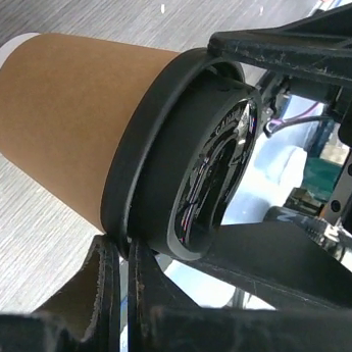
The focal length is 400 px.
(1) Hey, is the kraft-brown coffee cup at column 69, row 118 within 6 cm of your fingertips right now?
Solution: yep
